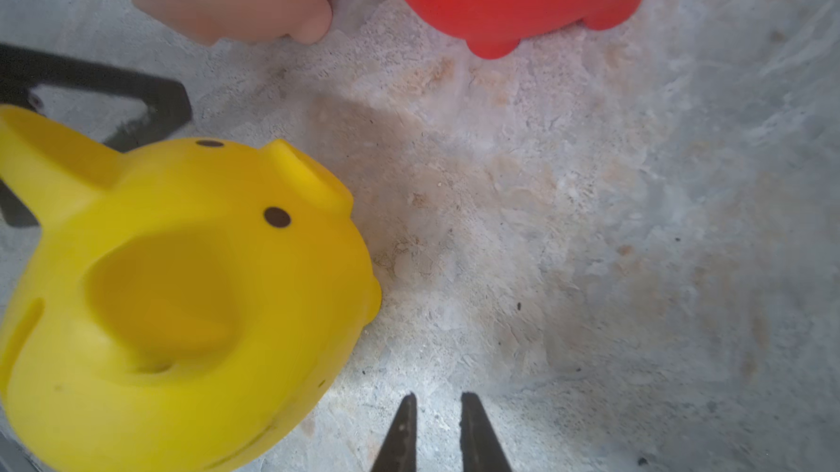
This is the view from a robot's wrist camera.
Across and up/down, how far is the yellow piggy bank at pixel (196,297) from where the TCP is pointing? In centimeters, please.
left: 6.1, then up: 3.8

